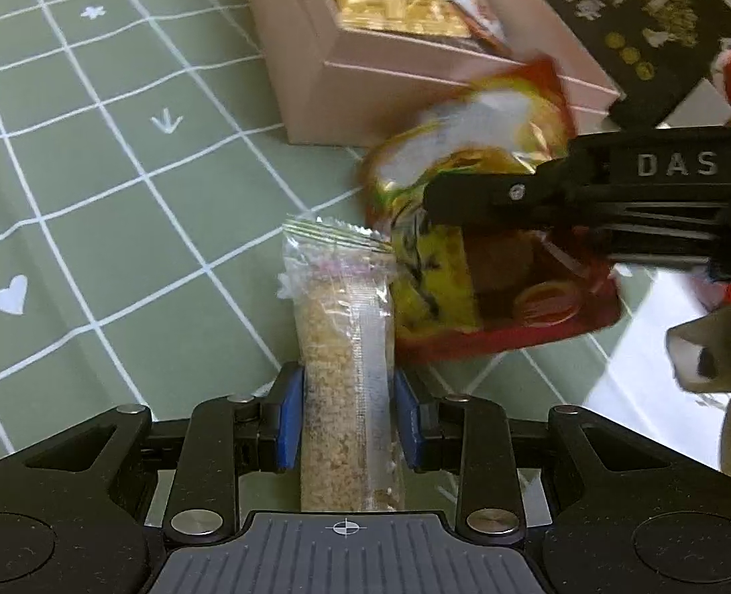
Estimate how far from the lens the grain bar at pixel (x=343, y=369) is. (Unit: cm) 14.1 cm or so.
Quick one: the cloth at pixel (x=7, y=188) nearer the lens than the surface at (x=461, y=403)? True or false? False
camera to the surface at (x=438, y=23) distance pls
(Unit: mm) Maybe 263 mm.
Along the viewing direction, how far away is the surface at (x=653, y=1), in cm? The surface at (x=653, y=1) sits about 32.8 cm away.
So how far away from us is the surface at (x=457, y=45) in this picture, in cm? Its depth is about 28.6 cm.
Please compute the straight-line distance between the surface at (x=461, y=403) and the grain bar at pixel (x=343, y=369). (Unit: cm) Around 4.5 cm.
